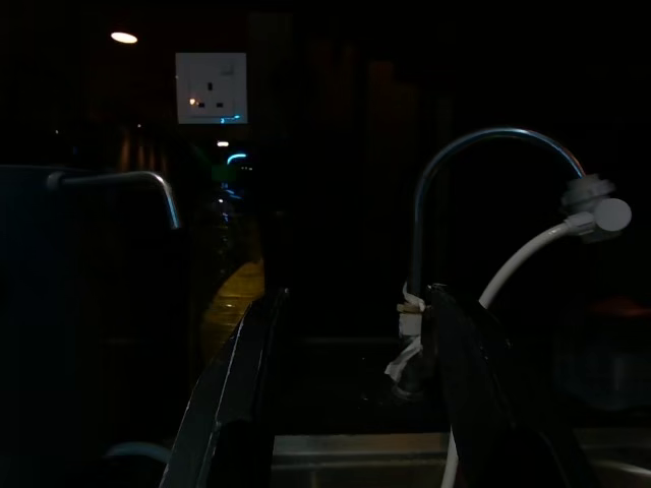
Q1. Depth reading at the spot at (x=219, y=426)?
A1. Approx. 6.4 cm.

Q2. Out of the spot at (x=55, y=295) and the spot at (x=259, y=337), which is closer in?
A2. The spot at (x=259, y=337).

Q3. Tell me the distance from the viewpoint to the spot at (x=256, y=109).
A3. Approx. 47.0 cm.

